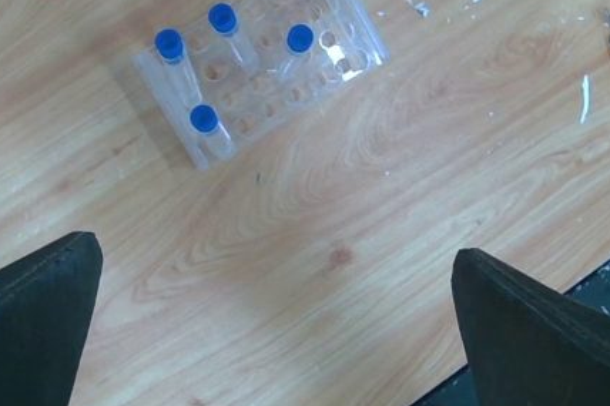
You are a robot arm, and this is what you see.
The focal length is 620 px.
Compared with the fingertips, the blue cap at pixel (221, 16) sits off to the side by 3.0 cm to the left.
